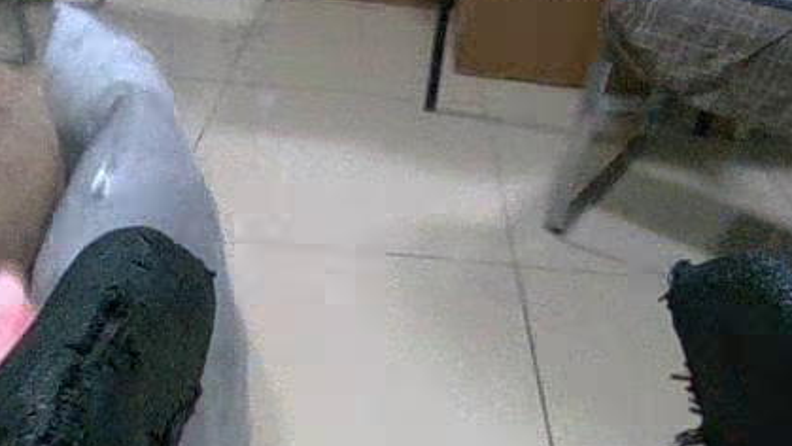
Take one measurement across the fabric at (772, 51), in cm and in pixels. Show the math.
True span ≈ 14.3 cm
Opposite edges: (754, 125), (782, 10)
Span in the image = √((782 - 754)² + (125 - 10)²) = 118 px
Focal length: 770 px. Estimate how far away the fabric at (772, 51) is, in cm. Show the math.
Depth = focal length × true span / span in the image = 770 × 14.3 / 118 = 93.3 cm
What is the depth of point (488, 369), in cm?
97.6
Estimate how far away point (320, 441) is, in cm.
86.9
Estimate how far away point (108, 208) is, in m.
0.559
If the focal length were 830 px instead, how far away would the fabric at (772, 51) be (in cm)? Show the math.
Depth = focal length × true span / span in the image = 830 × 14.3 / 118 = 100.6 cm
